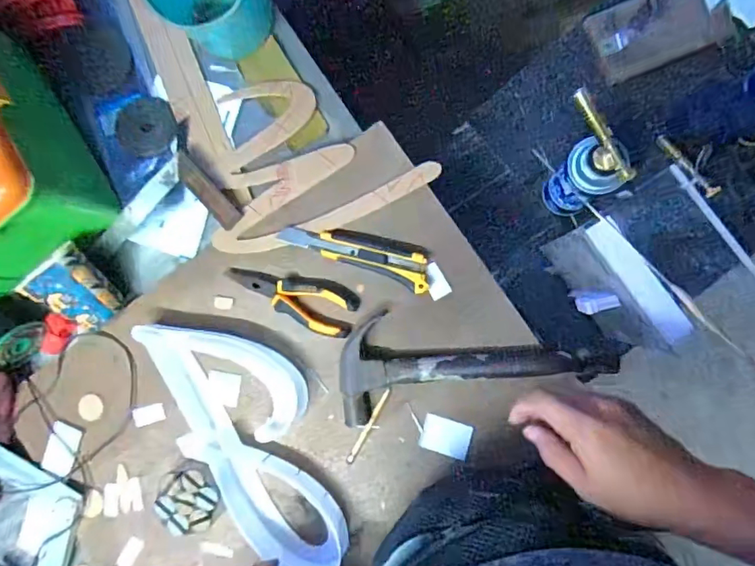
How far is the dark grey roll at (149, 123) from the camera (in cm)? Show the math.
Edges: (114, 127), (177, 127)
Physical size across the view: about 8.0 cm
Apparent size = 177 - 114 = 63 px
Focal length: about 510 px
Distance = focal length * physical size / apparent size = 510 * 8.0 / 63 = 64.8 cm
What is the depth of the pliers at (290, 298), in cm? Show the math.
Edges: (227, 269), (355, 311)
Physical size across the view: about 15.7 cm
Apparent size = sqrt((355 - 227)^2 + (311 - 269)^2) = 135 px
Distance = focal length * physical size / apparent size = 510 * 15.7 / 135 = 59.3 cm
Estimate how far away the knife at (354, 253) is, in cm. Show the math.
Edges: (279, 233), (429, 291)
Physical size across the view: about 18.5 cm
Apparent size = sqrt((429 - 279)^2 + (291 - 233)^2) = 161 px
Distance = focal length * physical size / apparent size = 510 * 18.5 / 161 = 58.6 cm
